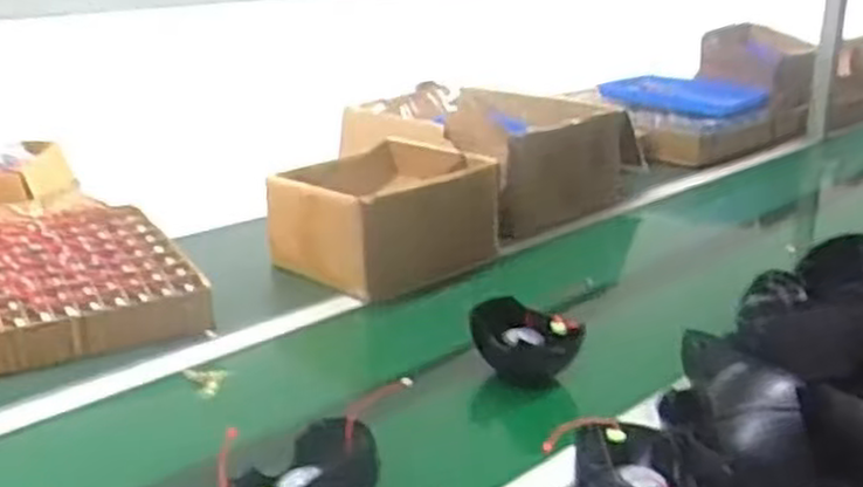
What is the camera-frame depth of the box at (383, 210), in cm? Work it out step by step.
Edge pixels: (267, 221), (498, 221)
True size across the view ~ 34.3 cm
Size in the image = 498 - 267 = 231 px
Focal length ~ 880 px
Distance = focal length * true size / size in the image = 880 * 34.3 / 231 = 130.7 cm
